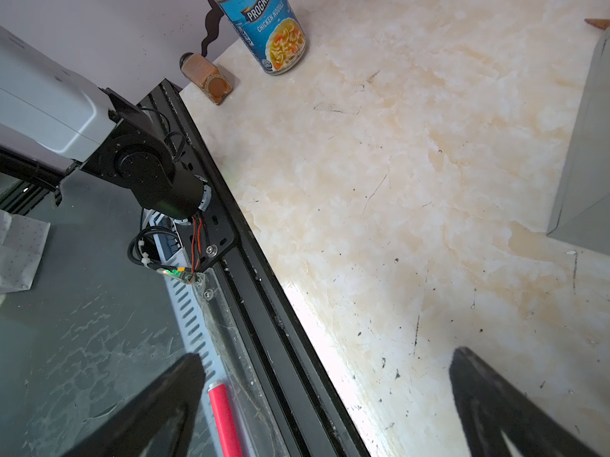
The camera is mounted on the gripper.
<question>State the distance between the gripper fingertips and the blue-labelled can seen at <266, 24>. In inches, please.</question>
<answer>16.2in</answer>
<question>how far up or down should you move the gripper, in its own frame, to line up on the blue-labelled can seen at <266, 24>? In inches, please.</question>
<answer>up: 5.9in</answer>
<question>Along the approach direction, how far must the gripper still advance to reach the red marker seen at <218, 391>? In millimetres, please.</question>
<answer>97mm</answer>
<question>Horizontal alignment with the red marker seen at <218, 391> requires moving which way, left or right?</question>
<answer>left</answer>
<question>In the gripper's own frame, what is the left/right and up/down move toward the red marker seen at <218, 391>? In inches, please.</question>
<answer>left: 4.2in and down: 7.0in</answer>
